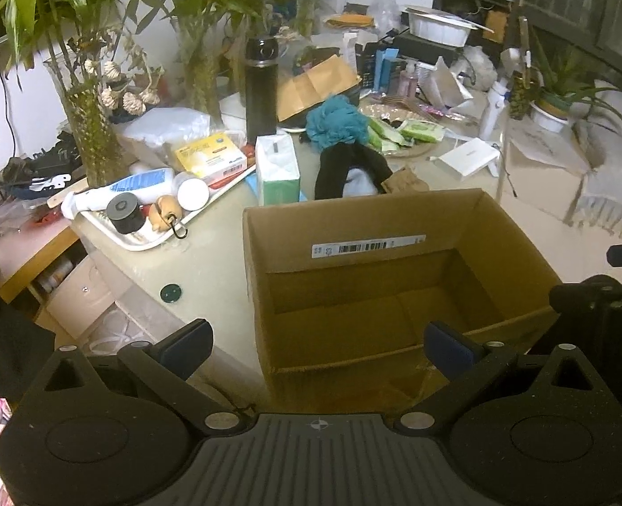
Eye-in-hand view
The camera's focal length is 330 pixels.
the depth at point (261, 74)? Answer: 54.1 centimeters.
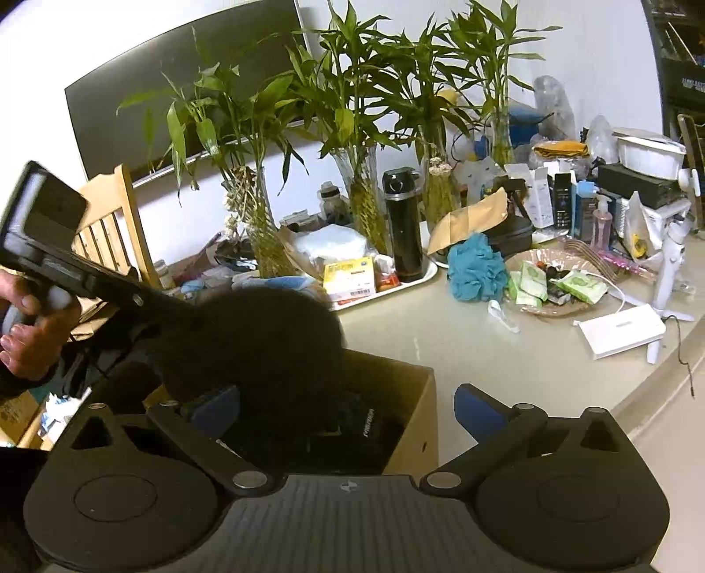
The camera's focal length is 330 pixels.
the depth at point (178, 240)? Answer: 119.5 centimeters.
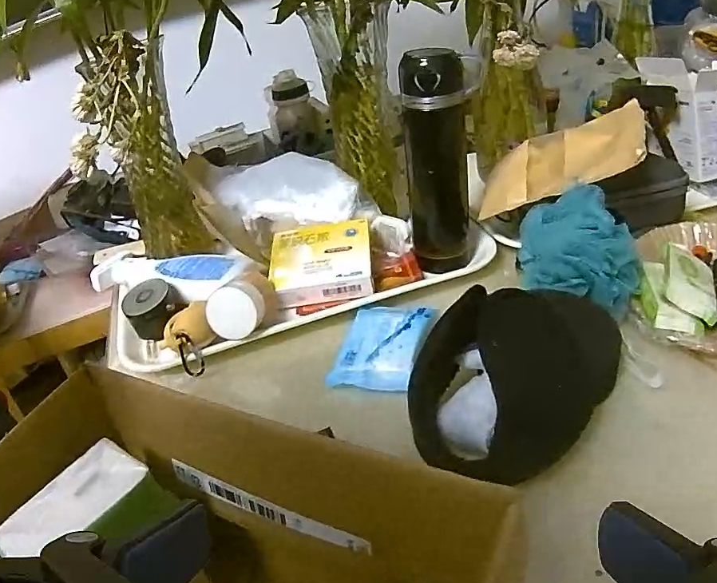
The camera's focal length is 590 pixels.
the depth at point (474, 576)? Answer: 23.2 centimeters.
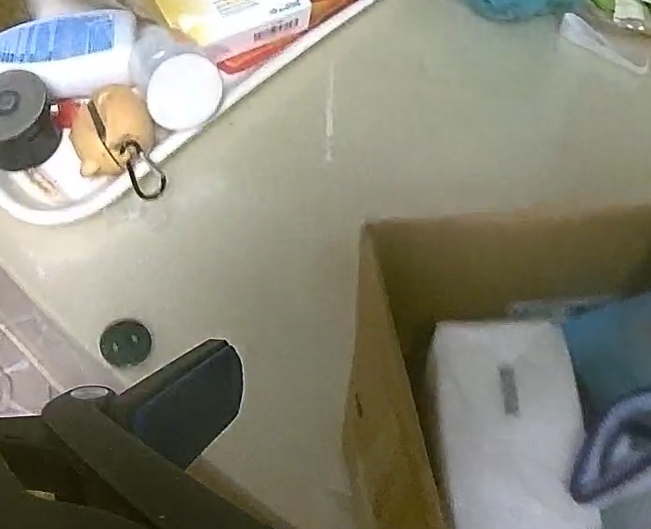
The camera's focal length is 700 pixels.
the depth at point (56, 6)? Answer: 51.3 centimeters.
